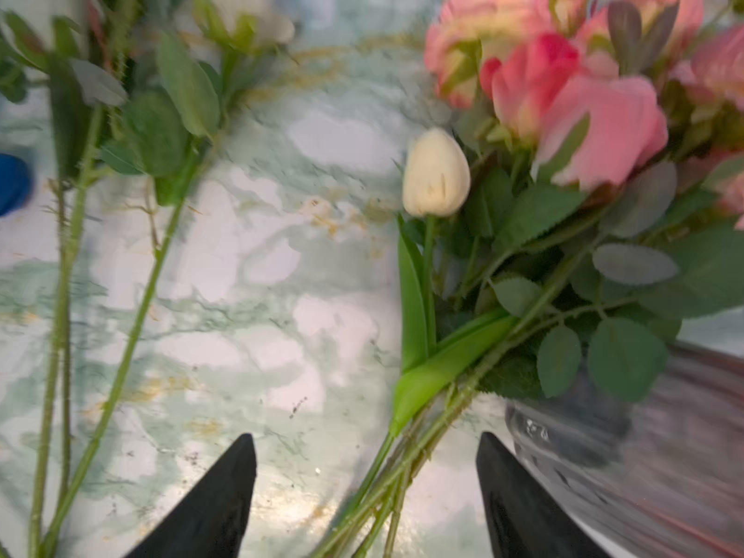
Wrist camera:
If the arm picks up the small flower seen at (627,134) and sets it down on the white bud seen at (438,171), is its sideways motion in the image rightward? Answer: no
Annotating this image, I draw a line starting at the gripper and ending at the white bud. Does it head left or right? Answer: right
